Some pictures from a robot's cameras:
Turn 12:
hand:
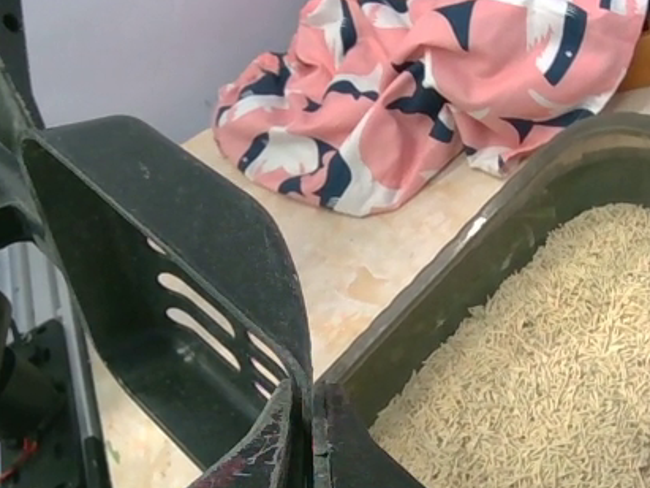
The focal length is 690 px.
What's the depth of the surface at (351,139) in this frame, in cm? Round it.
56 cm.

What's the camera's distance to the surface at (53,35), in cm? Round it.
71 cm or so.

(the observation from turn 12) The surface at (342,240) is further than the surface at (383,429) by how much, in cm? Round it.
About 15 cm.

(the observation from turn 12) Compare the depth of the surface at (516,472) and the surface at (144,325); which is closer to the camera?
The surface at (144,325) is nearer.

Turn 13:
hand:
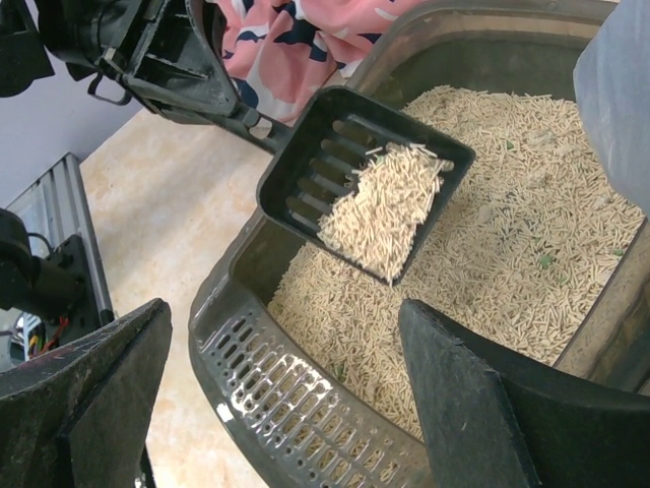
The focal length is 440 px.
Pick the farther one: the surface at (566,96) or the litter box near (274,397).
The surface at (566,96) is the more distant one.

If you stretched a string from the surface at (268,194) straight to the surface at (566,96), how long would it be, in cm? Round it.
approx 24 cm

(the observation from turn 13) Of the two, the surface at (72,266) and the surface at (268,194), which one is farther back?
Farther: the surface at (72,266)

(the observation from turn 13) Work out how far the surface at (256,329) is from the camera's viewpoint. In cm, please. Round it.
Roughly 31 cm.

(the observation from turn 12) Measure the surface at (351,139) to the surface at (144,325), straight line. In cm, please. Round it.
About 37 cm apart.

